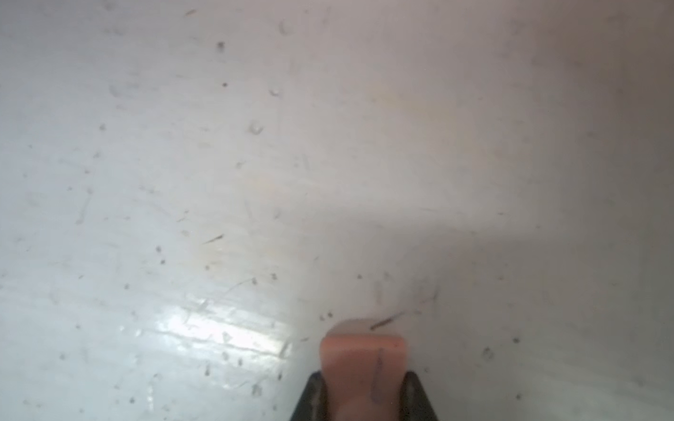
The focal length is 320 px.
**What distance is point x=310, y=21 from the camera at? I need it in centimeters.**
about 9.2 centimetres

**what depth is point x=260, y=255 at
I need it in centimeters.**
about 9.9 centimetres

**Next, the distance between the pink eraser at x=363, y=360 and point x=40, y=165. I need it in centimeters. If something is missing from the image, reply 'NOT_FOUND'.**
about 11.0 centimetres

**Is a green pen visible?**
no

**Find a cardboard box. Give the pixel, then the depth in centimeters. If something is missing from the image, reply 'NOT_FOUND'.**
NOT_FOUND

